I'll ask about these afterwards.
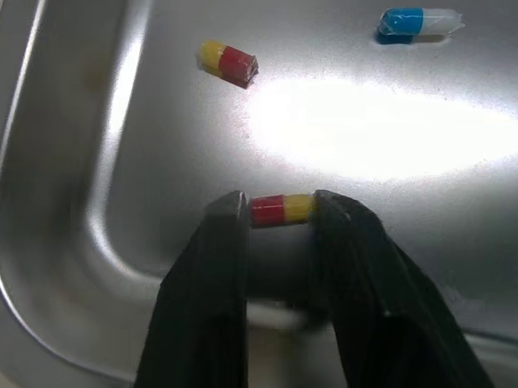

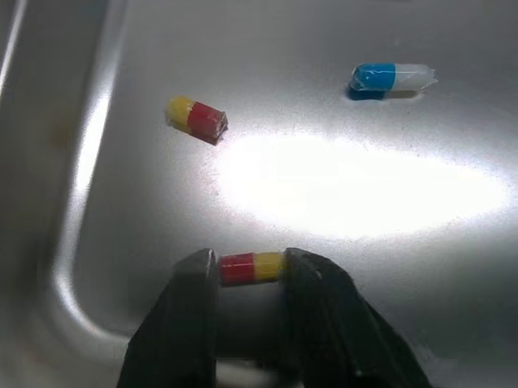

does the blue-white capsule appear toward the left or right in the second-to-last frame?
Right.
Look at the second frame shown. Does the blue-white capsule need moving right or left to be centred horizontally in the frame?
Left.
